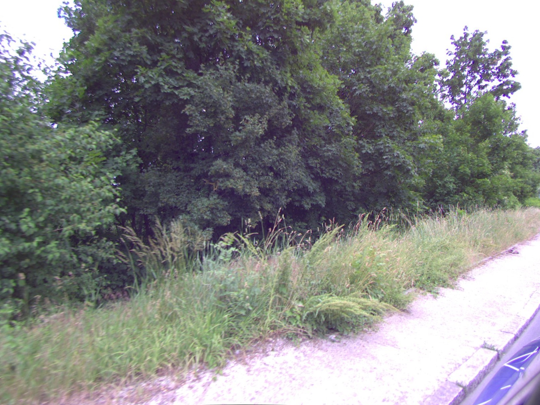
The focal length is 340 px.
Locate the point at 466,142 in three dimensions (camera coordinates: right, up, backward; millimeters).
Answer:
(11222, 3341, -20143)

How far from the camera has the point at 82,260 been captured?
7.35 metres

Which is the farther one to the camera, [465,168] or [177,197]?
[465,168]

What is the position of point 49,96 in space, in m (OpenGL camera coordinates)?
(-2.49, 1.15, -3.60)

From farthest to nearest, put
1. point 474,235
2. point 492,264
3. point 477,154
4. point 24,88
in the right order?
point 477,154, point 474,235, point 492,264, point 24,88

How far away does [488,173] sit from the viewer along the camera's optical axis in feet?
67.7

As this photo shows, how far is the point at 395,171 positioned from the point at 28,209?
10.2 m

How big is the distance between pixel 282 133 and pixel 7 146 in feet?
20.2

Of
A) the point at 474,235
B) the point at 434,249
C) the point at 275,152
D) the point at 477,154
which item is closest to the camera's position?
the point at 434,249

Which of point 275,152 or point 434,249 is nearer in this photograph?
point 434,249

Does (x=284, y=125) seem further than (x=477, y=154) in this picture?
No

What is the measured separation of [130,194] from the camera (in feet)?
23.3

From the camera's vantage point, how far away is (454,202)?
19.3 meters

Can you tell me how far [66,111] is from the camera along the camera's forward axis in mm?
7722

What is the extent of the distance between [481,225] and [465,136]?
38.0ft

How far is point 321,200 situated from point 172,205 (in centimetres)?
523

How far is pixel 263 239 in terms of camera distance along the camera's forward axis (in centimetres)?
1137

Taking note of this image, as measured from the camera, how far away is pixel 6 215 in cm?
336

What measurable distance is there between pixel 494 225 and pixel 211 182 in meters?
8.96

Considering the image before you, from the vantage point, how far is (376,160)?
12152 millimetres

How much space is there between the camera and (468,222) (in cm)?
1078

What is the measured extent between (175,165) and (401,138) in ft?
26.7

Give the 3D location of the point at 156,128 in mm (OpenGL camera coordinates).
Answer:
(-2798, 1761, -8032)
